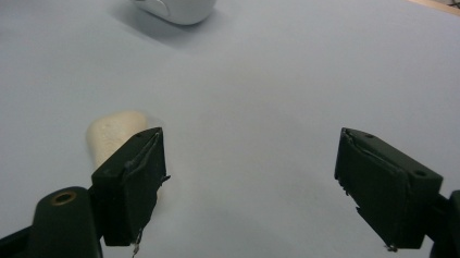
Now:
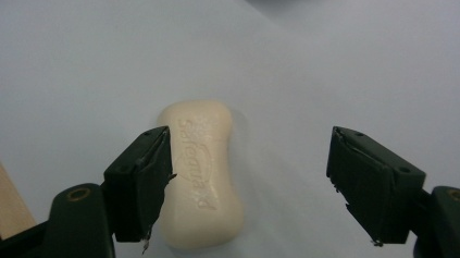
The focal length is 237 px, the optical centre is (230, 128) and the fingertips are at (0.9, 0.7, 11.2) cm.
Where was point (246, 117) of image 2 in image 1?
[163, 120]
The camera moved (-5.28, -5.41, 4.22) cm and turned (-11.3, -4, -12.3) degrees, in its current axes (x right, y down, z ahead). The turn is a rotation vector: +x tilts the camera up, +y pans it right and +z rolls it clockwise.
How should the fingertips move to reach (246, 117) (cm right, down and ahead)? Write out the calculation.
Match in image 1: (163, 120)
Lens distortion: small
Corrected for the turn = (163, 120) rotated by (11.3, 4, 12.3) degrees = (187, 60)
Parallax in x = 187 - 246 = -59 px
Pixels from centre = 187 - 230 = -43 px
Depth = (focal length * move right - pixels from centre * move ahead) / parallax = (237 * (-5.28) - (-43) * 4.22) / (-59) = (-1251.36 - (-181.46)) / (-59) = -1069.9 / (-59) = 18.1 cm
Right of the camera = (x - centre x) * depth / focal length = (246 - 230) * 18.1 / 237 = 1.2 cm
Down from the camera = (y - centre y) * depth / focal length = (117 - 128) * 18.1 / 237 = -0.8 cm
Offset = (right, down, depth) - fingertips = (1.2, -0.8, 18.1) - (0.9, 0.7, 11.2) = (0.3, -1.5, 6.9) cm
If I closed now, would that point be between the fingertips? no
